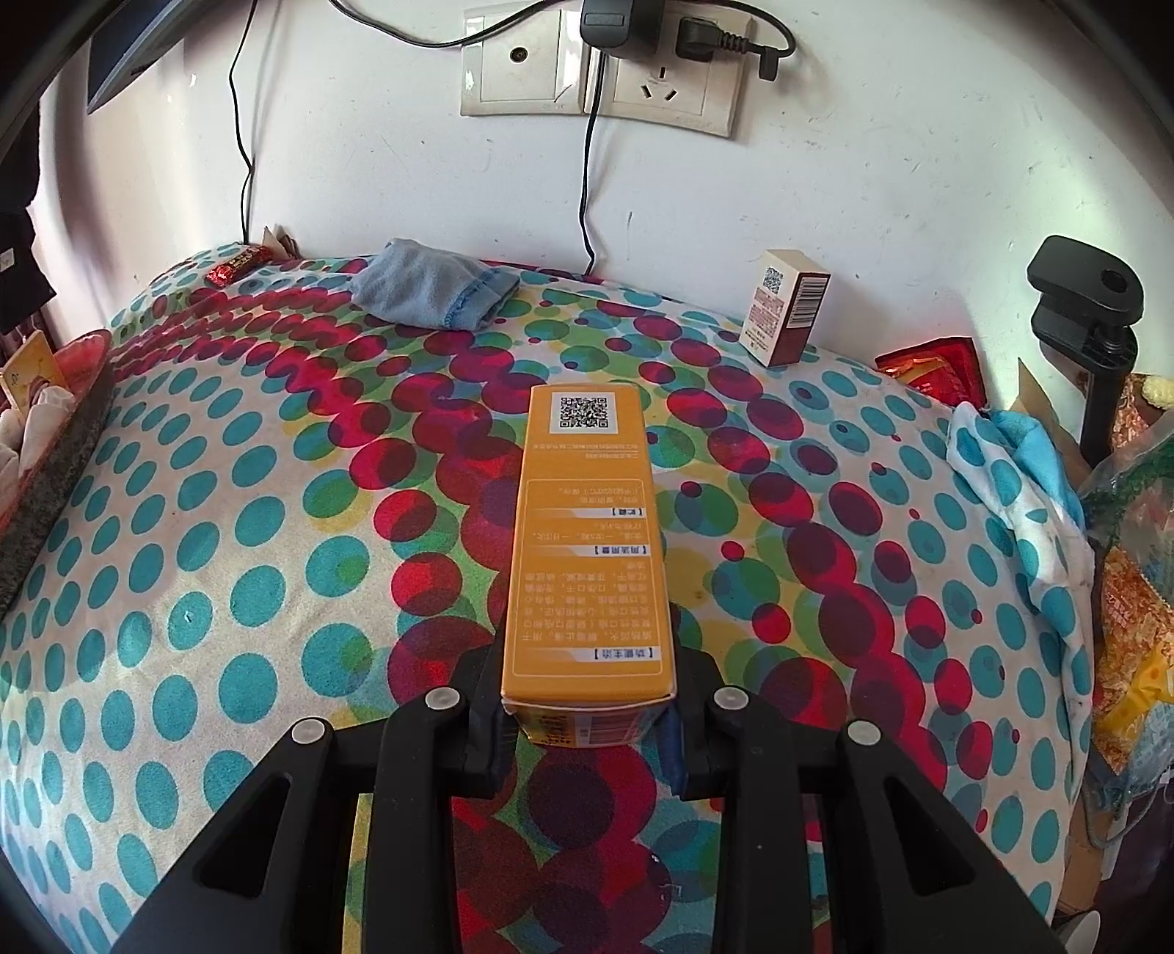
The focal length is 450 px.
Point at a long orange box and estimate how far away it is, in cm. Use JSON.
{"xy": [591, 543], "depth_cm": 9.0}
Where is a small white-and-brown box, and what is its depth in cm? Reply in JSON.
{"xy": [784, 309], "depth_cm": 20.1}
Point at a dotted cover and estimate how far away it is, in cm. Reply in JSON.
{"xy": [219, 557], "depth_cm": 13.1}
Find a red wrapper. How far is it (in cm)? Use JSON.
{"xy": [235, 265], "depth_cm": 28.7}
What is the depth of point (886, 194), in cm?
17.2
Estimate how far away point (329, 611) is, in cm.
12.5
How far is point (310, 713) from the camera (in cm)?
10.3
